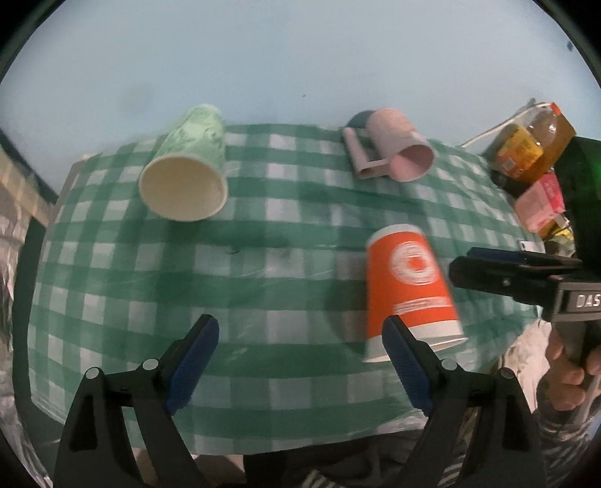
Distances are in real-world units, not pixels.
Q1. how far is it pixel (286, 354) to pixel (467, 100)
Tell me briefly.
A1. Straight line: 49.8 cm.

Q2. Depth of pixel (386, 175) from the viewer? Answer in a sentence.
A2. It's about 29.5 cm away.

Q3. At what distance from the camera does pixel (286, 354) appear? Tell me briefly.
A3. Around 18.7 cm.

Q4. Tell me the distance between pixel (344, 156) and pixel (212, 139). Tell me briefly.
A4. About 18.2 cm apart.

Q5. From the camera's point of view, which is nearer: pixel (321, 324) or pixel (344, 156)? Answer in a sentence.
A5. The nearer one is pixel (321, 324).

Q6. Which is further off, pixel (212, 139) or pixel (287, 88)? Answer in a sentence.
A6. Pixel (287, 88) is the farther one.

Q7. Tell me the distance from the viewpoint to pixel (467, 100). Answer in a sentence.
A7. It's about 26.8 cm away.

